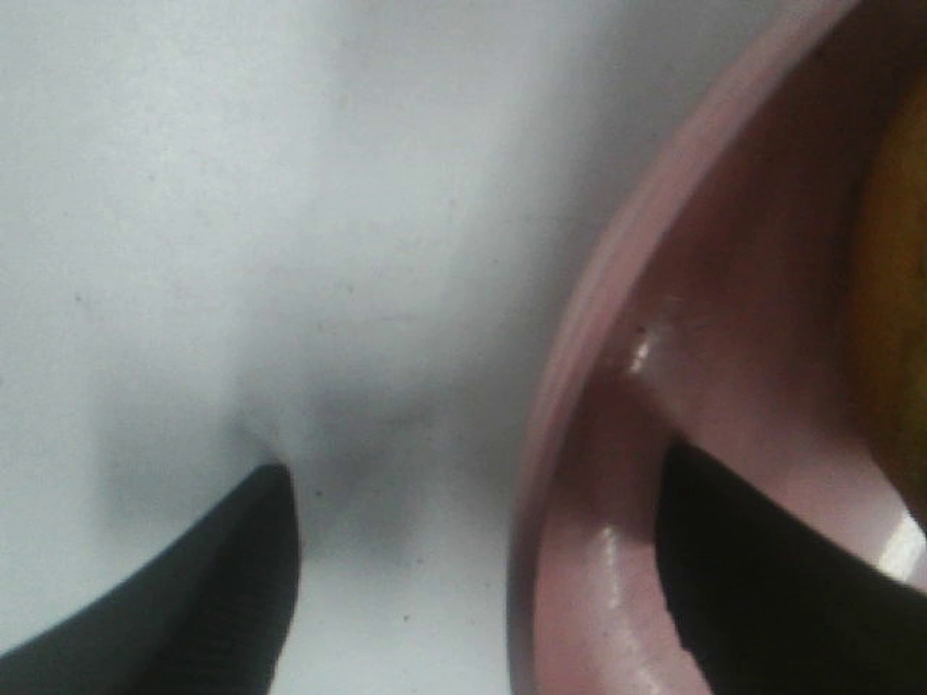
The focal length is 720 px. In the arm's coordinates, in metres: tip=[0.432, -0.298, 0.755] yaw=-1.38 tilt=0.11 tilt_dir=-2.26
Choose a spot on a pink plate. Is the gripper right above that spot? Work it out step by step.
Pink plate: at (549, 407)
Spot straight below the gripper: (465, 509)
Gap right in the picture: about 0.012 m
Gap up in the picture: about 0.023 m
Picture right, in the arm's axes = (cos(yaw), sin(yaw)) = (cos(-1.38), sin(-1.38)) = (0.190, -0.982)
Picture up, in the arm's axes = (-sin(yaw), cos(yaw)) = (0.982, 0.190)
Move = gap right * picture right + gap up * picture up = 0.012 * (0.190, -0.982) + 0.023 * (0.982, 0.190) = (0.025, -0.007) m
Goal = tip + move = (0.432, -0.298) + (0.025, -0.007) = (0.457, -0.305) m
Length of the move = sqrt(0.025^2 + (-0.007)^2) = 0.026 m
Lined up (within 0.02 m)? 0.026 >= 0.02, so no
